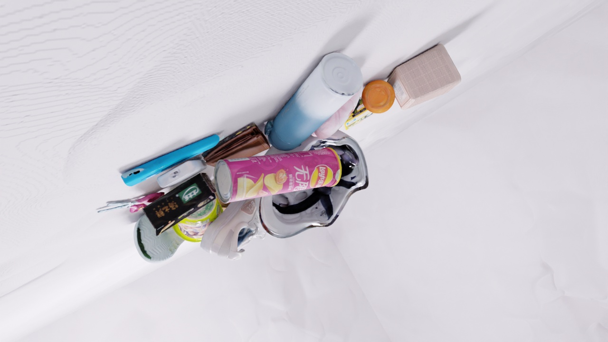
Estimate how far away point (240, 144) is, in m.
0.723
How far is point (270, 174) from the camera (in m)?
0.696
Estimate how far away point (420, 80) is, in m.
0.860
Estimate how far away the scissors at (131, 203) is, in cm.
73.1
